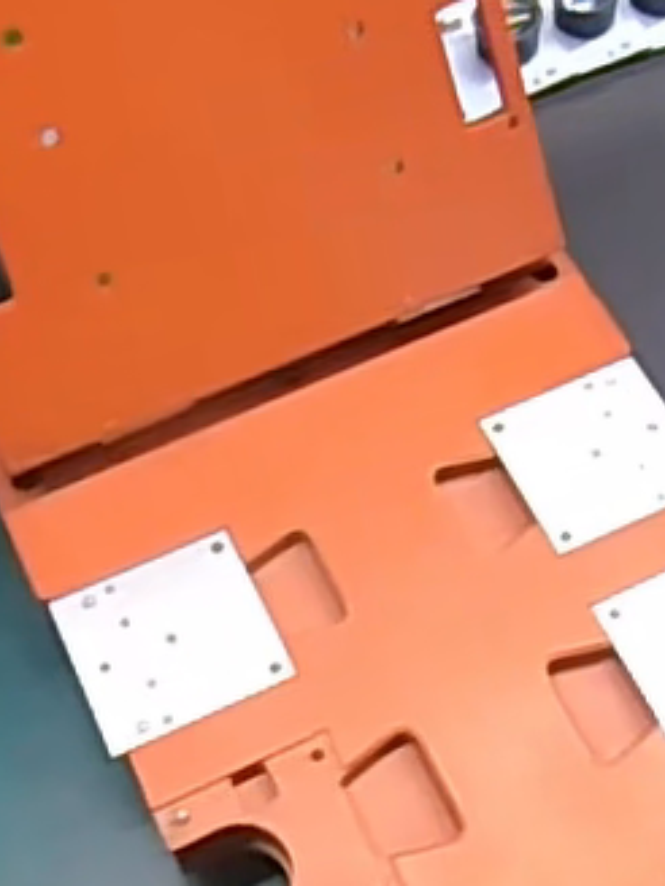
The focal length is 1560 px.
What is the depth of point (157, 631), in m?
0.375
